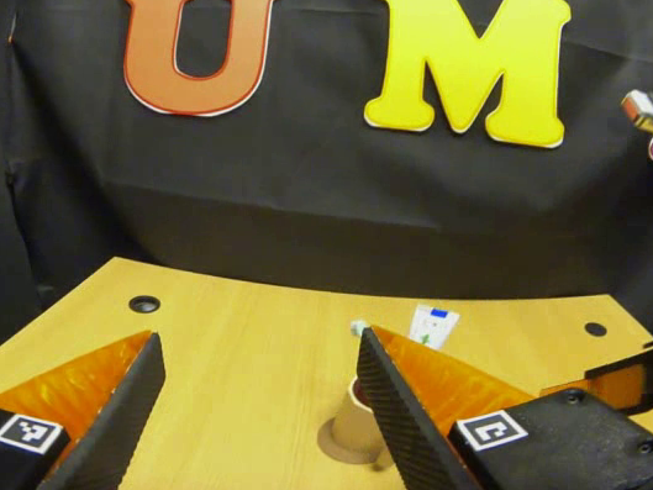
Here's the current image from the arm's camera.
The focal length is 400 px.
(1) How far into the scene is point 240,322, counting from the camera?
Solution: approximately 55.9 cm
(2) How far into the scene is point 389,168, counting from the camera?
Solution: approximately 59.1 cm
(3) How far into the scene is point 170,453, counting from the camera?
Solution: approximately 33.1 cm
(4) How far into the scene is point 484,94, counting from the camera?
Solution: approximately 53.3 cm
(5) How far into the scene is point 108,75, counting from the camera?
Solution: approximately 53.4 cm
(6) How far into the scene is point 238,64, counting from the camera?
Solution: approximately 53.2 cm
